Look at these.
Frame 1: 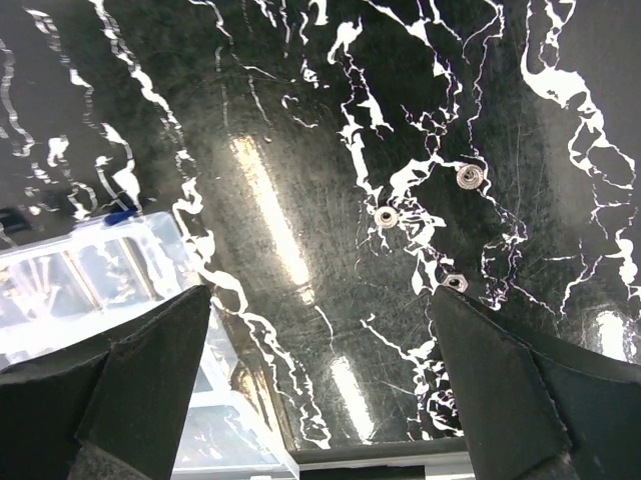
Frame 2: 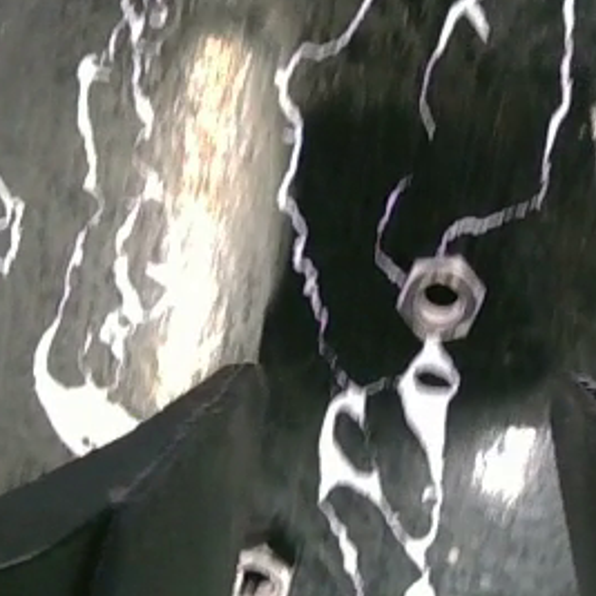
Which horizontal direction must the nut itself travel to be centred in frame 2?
Left.
